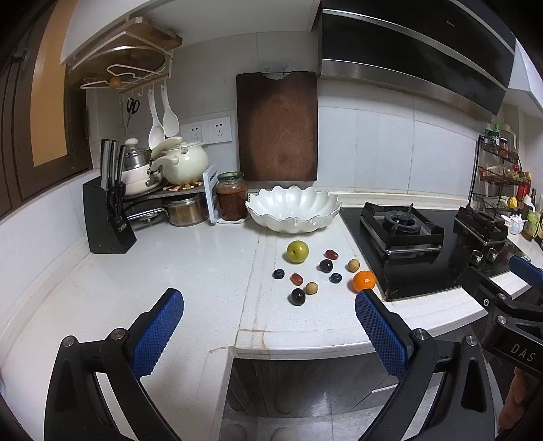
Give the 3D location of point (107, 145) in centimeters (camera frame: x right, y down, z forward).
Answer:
(-39.8, -20.9, 36.6)

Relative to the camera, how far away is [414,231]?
466 mm

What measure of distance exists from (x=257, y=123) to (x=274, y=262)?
459 millimetres

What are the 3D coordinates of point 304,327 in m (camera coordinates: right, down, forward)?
(0.056, 0.153, 0.301)

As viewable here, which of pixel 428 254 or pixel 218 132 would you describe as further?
pixel 218 132

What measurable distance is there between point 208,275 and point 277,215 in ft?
1.08

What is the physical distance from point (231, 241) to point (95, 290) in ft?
1.28

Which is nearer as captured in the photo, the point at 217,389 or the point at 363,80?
the point at 217,389

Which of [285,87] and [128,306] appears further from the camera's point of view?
[285,87]

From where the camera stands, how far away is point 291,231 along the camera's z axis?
53.8 centimetres

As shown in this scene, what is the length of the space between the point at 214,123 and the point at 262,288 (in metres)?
0.58

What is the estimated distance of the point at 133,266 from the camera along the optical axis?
45.7cm

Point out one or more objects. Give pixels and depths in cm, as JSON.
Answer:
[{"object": "cutting board", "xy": [277, 126], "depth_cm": 62.7}, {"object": "jar", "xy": [231, 196], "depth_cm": 61.2}, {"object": "knife block", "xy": [107, 217], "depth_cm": 45.2}, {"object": "green apple", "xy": [298, 251], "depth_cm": 43.4}, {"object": "empty white scalloped bowl", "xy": [293, 209], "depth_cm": 70.9}]

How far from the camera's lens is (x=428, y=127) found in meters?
0.58

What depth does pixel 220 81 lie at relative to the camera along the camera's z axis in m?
0.58

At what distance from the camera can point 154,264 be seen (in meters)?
0.47

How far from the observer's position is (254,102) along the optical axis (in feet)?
1.95

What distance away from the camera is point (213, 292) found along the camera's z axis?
0.38 metres
